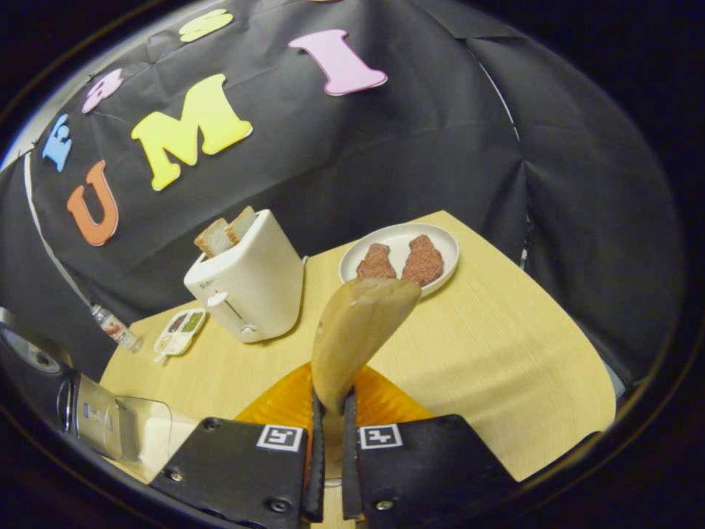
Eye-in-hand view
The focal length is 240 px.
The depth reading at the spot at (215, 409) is 23.2 centimeters.
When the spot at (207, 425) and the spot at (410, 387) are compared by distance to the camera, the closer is the spot at (207, 425).
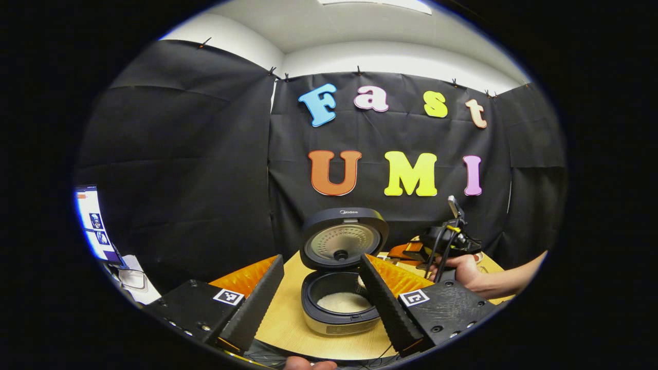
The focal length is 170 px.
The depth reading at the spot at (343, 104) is 92.9 centimeters.
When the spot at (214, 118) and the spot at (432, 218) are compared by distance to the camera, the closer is the spot at (214, 118).
